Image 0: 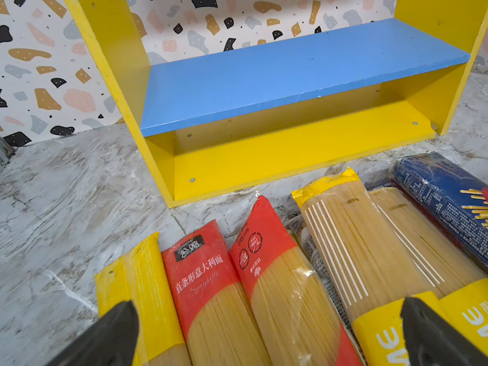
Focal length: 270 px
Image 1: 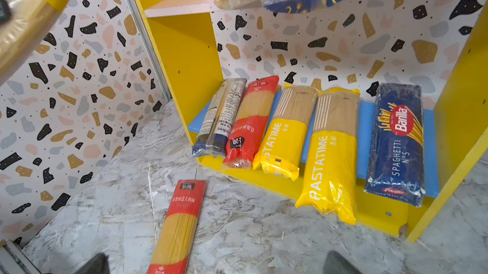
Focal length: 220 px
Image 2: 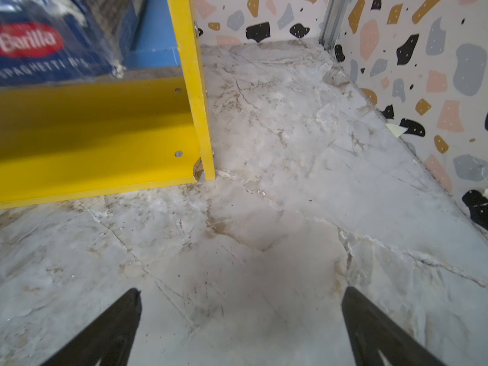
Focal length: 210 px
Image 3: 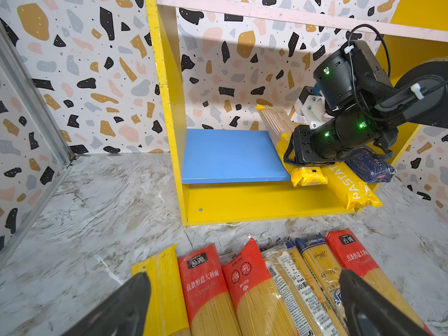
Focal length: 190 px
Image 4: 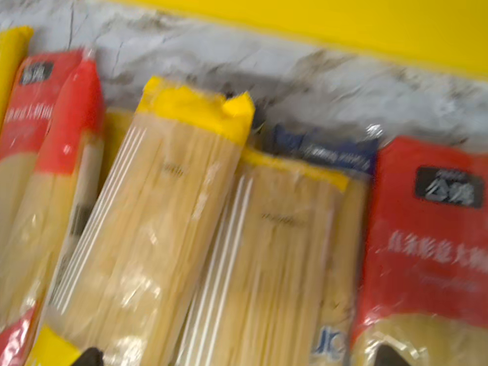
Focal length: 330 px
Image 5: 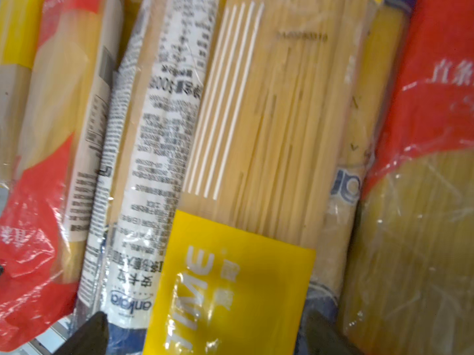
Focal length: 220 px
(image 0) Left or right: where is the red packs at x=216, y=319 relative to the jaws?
Left for the red packs at x=216, y=319.
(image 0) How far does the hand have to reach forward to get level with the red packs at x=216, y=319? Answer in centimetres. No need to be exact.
Around 13 cm to go.
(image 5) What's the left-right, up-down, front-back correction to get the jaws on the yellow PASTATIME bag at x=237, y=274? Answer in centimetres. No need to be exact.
Should be 2 cm right, 0 cm up and 2 cm forward.
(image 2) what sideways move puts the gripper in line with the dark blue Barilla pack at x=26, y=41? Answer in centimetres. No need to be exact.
9 cm left, roughly.
